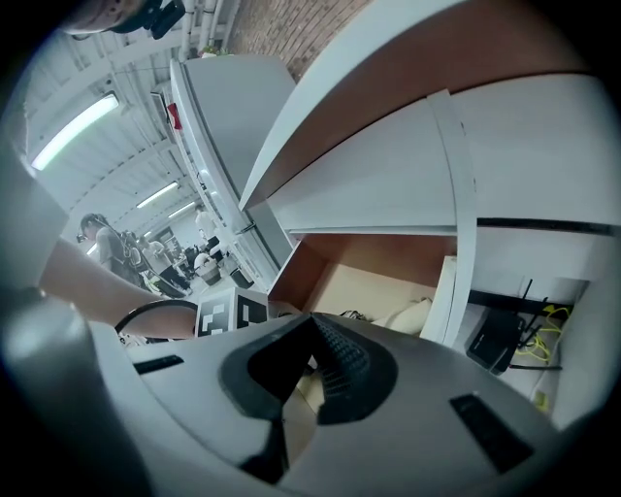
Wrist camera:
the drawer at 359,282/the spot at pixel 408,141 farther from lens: the drawer at 359,282
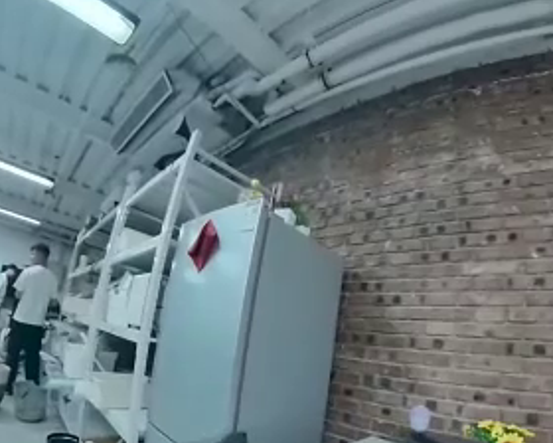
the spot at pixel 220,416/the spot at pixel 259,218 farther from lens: the spot at pixel 259,218
